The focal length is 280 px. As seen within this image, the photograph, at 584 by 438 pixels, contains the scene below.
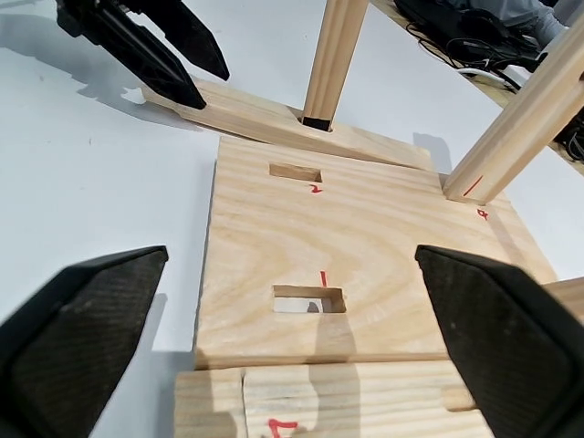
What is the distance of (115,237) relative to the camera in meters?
0.149

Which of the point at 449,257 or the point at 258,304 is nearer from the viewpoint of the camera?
the point at 449,257

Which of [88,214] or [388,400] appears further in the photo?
[88,214]

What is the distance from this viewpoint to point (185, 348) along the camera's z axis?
0.417 feet

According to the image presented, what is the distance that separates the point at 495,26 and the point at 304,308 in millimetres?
788

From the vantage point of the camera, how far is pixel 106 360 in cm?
6.6

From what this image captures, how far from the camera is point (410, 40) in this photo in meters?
0.492

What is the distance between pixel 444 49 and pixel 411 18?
0.151 meters

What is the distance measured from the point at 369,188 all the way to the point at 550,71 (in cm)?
11.5

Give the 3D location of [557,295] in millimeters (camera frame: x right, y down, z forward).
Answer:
(132, 30, 136)

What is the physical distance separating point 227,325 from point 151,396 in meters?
0.042

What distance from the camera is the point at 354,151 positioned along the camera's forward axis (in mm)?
219

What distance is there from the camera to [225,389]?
0.108 metres

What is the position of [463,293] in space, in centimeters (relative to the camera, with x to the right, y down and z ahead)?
(4.5, 1.5, 7.3)

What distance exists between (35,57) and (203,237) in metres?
0.221

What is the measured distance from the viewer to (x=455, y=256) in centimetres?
7.7

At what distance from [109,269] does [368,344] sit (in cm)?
10.8

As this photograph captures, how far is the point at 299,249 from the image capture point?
147 millimetres

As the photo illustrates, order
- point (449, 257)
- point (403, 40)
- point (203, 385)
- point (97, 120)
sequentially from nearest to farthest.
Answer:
point (449, 257) → point (203, 385) → point (97, 120) → point (403, 40)

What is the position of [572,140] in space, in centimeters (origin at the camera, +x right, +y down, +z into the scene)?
(42.1, -14.3, 40.8)

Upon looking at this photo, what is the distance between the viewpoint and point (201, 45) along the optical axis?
0.730 ft

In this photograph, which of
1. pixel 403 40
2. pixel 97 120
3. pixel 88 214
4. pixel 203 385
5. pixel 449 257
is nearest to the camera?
pixel 449 257

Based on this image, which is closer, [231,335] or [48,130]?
[231,335]
